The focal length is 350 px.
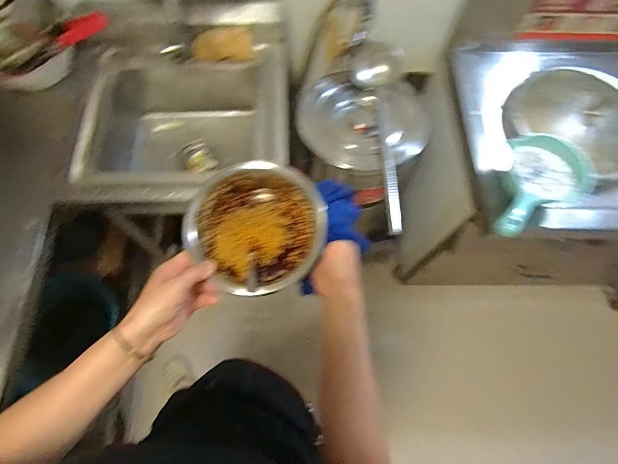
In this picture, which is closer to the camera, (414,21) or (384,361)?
(414,21)

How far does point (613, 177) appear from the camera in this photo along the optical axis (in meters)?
0.777

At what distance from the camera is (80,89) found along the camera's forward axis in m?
0.874

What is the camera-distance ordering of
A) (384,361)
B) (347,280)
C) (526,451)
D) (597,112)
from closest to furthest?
(347,280)
(597,112)
(526,451)
(384,361)

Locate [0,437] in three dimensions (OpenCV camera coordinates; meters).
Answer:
(-0.291, 0.194, 0.324)

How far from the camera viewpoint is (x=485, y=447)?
160.1cm

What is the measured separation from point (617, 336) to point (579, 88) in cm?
136.3

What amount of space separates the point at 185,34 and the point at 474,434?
1930mm

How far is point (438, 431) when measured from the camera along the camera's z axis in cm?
174.8

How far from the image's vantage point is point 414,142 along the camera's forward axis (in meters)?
0.883

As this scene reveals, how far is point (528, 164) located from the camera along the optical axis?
0.756m

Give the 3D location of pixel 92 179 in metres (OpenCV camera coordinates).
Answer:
(-0.468, -0.113, 0.745)

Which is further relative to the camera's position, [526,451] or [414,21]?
[526,451]

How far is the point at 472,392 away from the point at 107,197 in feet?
5.722

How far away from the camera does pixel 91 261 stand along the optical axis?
1.064 meters

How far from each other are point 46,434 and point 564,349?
2.025 m

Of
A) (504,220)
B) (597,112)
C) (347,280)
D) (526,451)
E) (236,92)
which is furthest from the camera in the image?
(526,451)

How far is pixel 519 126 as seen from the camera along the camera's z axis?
82.5 cm

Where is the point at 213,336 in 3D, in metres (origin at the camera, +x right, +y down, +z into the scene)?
(-0.385, 0.419, 1.403)

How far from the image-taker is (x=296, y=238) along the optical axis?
0.487 meters

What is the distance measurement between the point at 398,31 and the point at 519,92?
32.4 cm

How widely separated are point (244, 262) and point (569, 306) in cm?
177.5

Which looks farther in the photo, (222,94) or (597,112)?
(222,94)
